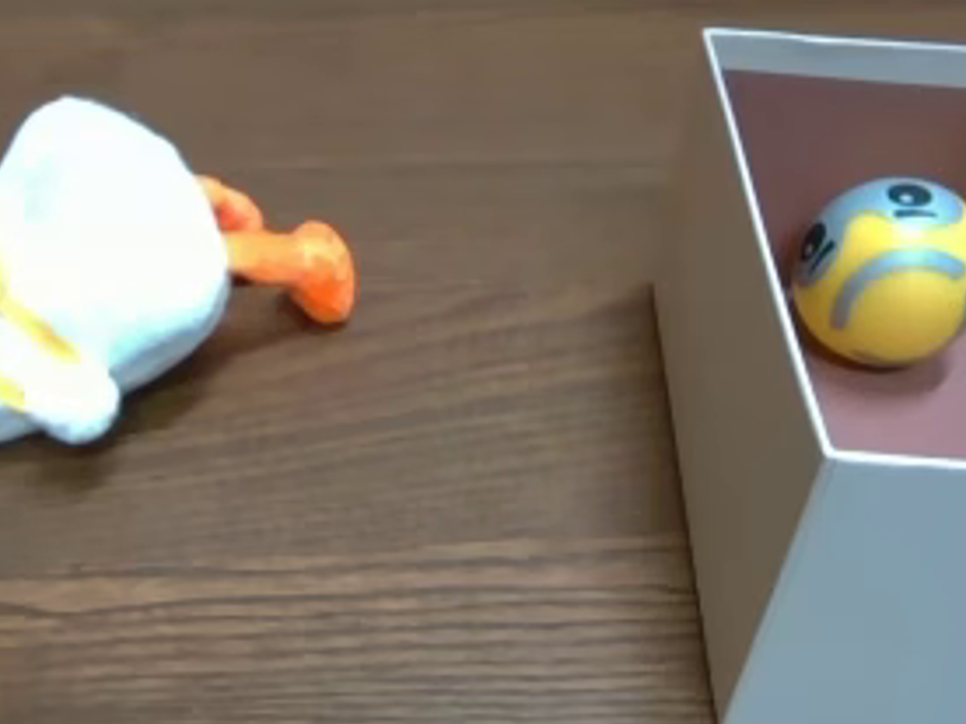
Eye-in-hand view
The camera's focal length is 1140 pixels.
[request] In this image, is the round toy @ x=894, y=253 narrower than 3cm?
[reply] nope
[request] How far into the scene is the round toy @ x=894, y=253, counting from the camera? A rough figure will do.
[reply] 33cm
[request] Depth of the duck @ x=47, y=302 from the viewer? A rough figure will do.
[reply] 30cm
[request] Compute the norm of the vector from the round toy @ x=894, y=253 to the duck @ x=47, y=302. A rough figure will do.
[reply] 24cm
